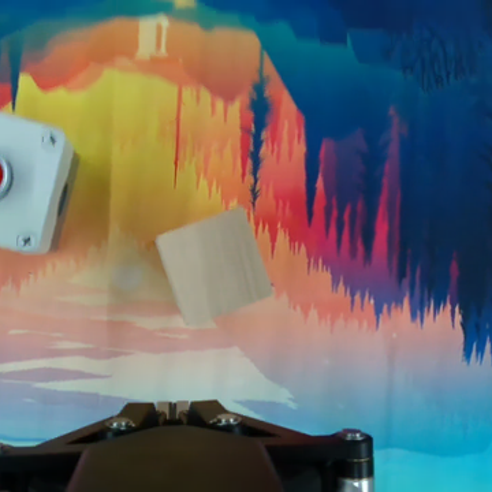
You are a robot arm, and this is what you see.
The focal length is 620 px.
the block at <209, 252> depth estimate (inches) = 15.2
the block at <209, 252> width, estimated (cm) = 5.9
